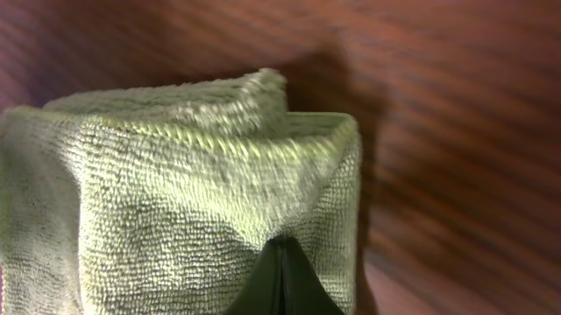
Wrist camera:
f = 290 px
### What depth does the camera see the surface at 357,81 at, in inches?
3.5 inches.

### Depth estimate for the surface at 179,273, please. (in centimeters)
9.9 centimeters.

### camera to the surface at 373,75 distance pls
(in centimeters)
8.6 centimeters.

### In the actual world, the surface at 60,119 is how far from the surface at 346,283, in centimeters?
11.9 centimeters.

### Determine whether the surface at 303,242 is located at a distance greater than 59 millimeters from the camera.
Yes.

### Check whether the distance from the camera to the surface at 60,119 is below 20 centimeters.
Yes.

